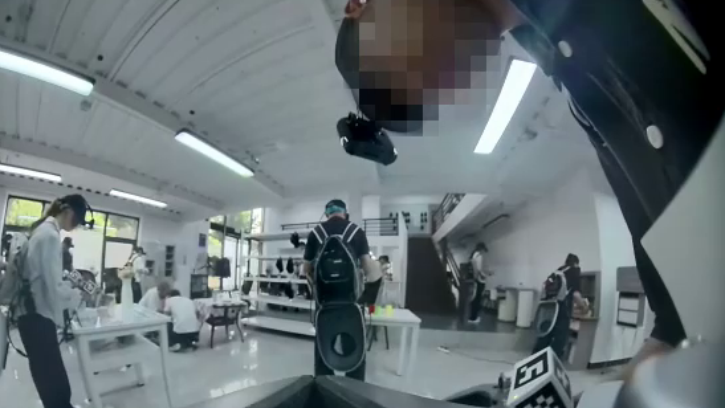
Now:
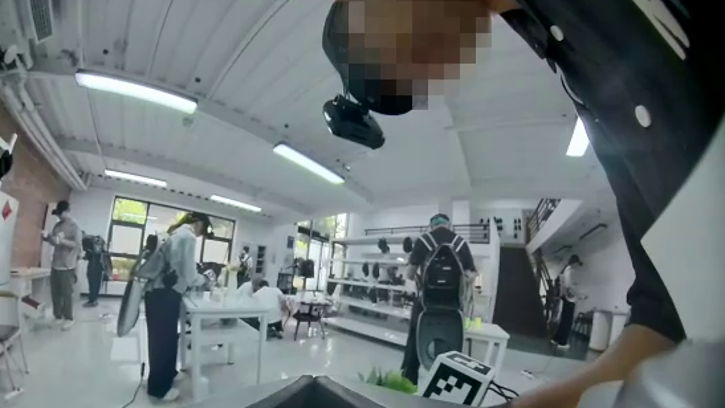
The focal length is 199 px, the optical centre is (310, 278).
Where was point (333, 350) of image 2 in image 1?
[258, 352]
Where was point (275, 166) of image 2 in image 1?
[179, 157]
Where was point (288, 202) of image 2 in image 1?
[196, 196]
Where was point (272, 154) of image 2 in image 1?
[175, 143]
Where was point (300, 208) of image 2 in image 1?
[209, 203]
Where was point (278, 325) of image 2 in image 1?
[195, 333]
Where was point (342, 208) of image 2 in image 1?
[255, 203]
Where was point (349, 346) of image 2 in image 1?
[273, 345]
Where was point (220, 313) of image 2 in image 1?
[113, 331]
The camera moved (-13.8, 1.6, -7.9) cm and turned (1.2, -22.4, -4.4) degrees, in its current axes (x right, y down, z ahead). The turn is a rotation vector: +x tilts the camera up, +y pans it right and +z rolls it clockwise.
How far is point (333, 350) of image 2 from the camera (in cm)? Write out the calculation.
Same point in image 1: (258, 352)
Lens distortion: small
Without the rotation = (258, 352) rotated by (-1.2, 22.4, 4.4) degrees = (331, 353)
Parallax in y = 353 - 350 = 3 px, too small to triangulate
Estimated depth ~ 275.9 cm
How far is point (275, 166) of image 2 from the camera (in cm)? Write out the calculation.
Same point in image 1: (179, 157)
Lens distortion: too large to triangulate
Estimated depth ~ 314.3 cm
